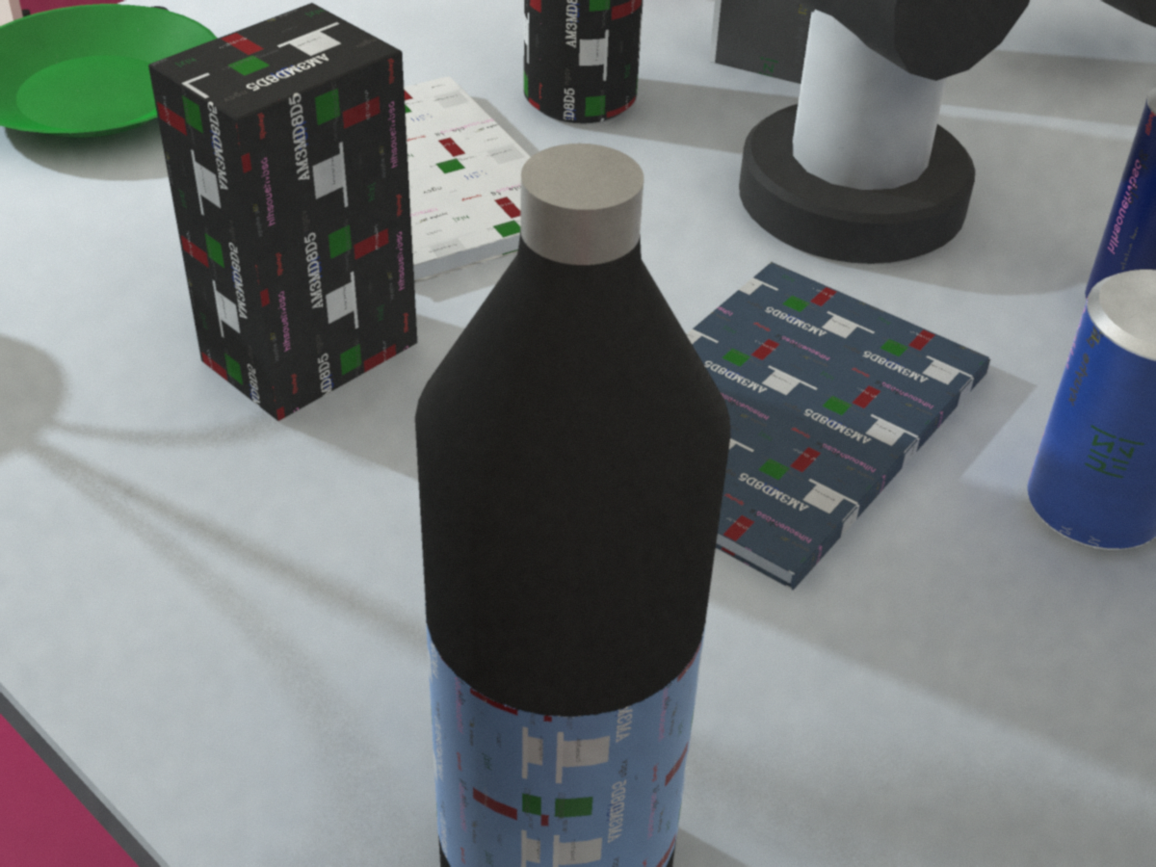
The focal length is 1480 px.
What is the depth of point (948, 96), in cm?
102.8
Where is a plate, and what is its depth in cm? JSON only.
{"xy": [88, 66], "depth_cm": 101.3}
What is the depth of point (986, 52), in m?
0.82
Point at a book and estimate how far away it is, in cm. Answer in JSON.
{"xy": [818, 411], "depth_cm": 75.7}
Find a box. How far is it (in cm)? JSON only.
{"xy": [291, 202], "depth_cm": 68.5}
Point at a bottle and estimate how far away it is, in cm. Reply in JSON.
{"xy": [567, 538], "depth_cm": 38.1}
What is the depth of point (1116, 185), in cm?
94.8
